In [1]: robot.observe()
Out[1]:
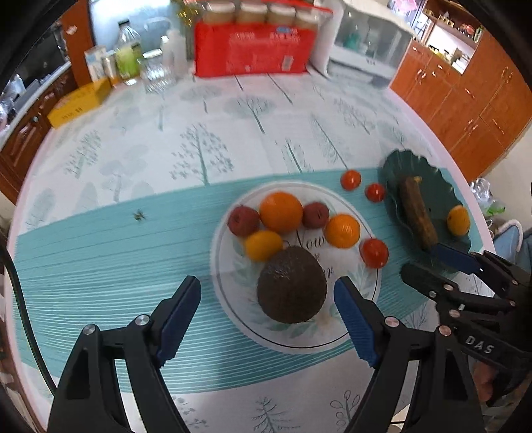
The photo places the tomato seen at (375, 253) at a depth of 8.2 inches.
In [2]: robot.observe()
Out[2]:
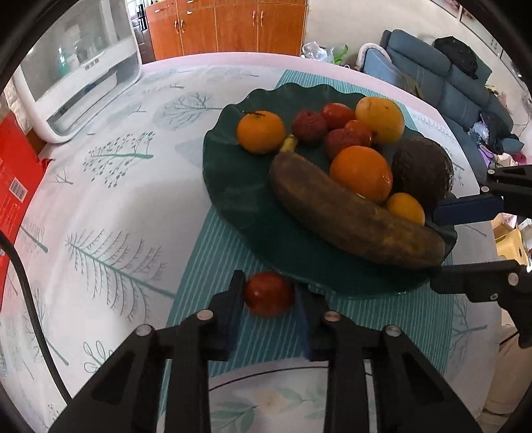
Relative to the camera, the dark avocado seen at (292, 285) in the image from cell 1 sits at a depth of 6.0 inches.
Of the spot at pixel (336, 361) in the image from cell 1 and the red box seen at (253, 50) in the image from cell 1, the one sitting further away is the red box seen at (253, 50) in the image from cell 1.
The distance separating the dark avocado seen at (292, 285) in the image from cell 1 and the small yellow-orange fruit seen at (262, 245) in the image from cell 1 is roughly 2.1 inches.
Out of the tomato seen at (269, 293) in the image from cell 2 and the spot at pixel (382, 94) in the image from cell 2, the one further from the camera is the spot at pixel (382, 94) in the image from cell 2.
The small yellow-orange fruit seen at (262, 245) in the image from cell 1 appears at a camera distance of 7.5 inches.
